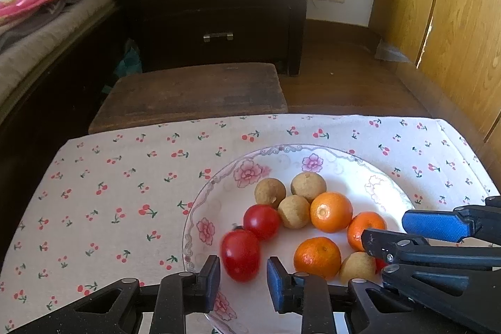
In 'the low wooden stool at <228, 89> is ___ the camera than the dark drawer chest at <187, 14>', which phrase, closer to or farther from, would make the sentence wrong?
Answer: Farther from.
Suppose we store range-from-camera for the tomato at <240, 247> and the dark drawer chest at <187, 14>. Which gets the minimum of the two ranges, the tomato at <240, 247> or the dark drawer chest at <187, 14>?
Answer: The tomato.
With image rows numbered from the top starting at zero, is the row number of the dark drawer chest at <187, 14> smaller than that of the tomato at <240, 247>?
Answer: Yes.
